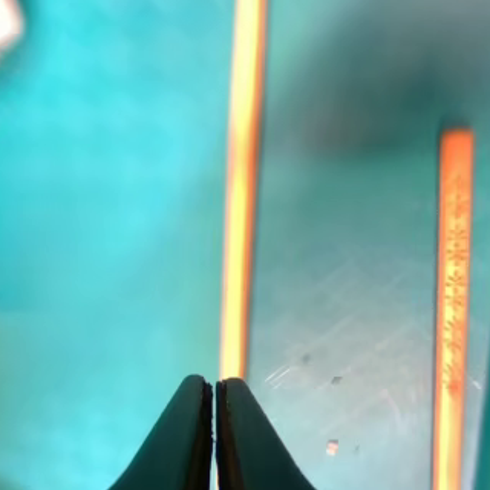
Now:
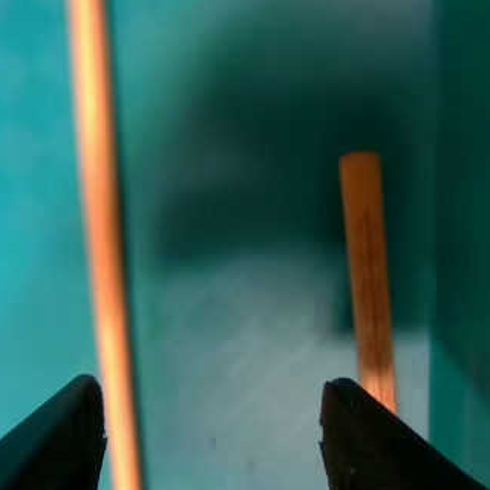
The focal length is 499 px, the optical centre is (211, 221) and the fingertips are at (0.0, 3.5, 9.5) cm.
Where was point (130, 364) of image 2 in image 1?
[248, 282]
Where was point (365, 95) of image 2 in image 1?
[468, 77]
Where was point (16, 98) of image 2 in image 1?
[180, 70]
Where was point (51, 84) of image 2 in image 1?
[210, 62]
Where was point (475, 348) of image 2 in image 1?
out of view
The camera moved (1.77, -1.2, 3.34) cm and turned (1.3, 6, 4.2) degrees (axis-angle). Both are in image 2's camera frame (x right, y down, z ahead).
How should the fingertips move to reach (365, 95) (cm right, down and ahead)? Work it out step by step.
Match in image 1: (468, 77)
Lens distortion: small, but there's too little parallax to triangulate reliably
Depth ≈ 9.6 cm
Right of the camera = (x - centre x) × depth / focal length = (365 - 211) × 9.6 / 499 = 3.0 cm
Down from the camera = (y - centre y) × depth / focal length = (95 - 221) × 9.6 / 499 = -2.4 cm
From the fingertips = (right, down, depth) - fingertips = (3.0, -2.4, 9.6) - (0.0, 3.5, 9.5) = (3.0, -5.9, 0.1) cm
Would closing now pinch that exact spot? no
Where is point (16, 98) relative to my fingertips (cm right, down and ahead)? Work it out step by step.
Match in image 1: (180, 70)
Lens distortion: small
Without the rotation = (180, 70) rotated by (-1.3, -6, -4.2) degrees = (117, 85)
Parallax in x = 117 - 16 = 101 px
Pixels from centre = 117 - 211 = -94 px
Depth = (focal length × move right - pixels from centre × move ahead) / parallax = (499 × 1.77 - (-94) × 3.34) / 101 = (883.23 - (-313.96)) / 101 = 1197.19 / 101 = 11.9 cm
Right of the camera = (x - centre x) × depth / focal length = (16 - 211) × 11.9 / 499 = -4.7 cm
Down from the camera = (y - centre y) × depth / focal length = (98 - 221) × 11.9 / 499 = -2.9 cm
From the fingertips = (right, down, depth) - fingertips = (-4.7, -2.9, 11.9) - (0.0, 3.5, 9.5) = (-4.7, -6.4, 2.4) cm
Would closing now pinch that exact spot? no
